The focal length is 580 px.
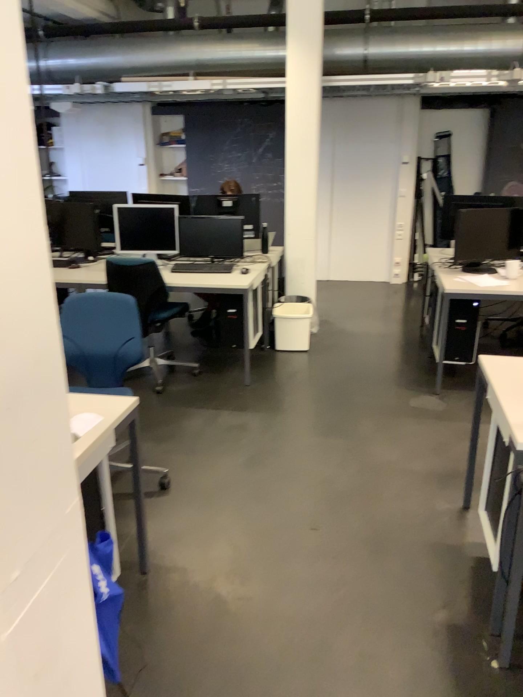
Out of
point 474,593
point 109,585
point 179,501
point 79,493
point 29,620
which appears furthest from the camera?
point 179,501

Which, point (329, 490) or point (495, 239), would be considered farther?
point (495, 239)

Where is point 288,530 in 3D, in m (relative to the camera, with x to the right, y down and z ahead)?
(0.12, 0.82, 2.50)

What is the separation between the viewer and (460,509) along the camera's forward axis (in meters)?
2.63

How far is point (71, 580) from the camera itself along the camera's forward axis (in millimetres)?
1233

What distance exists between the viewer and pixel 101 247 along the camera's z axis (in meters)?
4.52

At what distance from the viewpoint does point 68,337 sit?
2.82 metres

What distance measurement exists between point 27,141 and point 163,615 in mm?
1685

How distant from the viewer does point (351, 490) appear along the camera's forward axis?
280 centimetres

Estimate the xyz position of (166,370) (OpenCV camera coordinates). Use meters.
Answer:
(-0.67, 0.21, 4.12)

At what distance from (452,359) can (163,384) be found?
2.01 metres

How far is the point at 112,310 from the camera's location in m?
2.83

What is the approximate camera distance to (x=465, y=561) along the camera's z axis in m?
2.31

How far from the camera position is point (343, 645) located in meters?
1.90

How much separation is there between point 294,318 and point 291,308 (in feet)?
0.34

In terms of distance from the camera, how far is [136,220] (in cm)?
442

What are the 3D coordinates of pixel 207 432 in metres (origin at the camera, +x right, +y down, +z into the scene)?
(-0.31, 0.54, 3.39)

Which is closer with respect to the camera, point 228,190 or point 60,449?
point 60,449

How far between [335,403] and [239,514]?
135 cm

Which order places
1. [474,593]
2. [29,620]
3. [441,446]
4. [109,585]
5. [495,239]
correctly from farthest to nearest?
[495,239] > [441,446] > [474,593] > [109,585] > [29,620]

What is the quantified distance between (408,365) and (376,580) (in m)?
2.43

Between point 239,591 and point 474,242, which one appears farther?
point 474,242

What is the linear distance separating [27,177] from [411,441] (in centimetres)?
273
